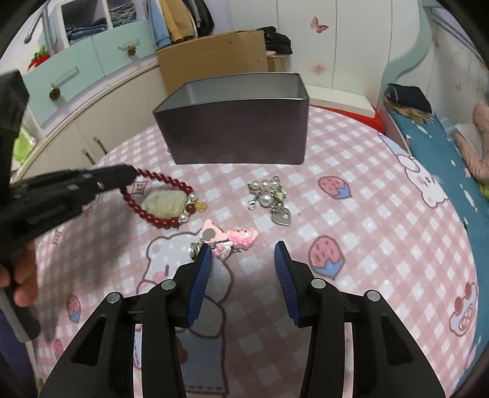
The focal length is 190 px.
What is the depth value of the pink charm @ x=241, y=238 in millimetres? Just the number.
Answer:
135
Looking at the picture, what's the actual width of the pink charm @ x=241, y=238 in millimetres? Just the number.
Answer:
20
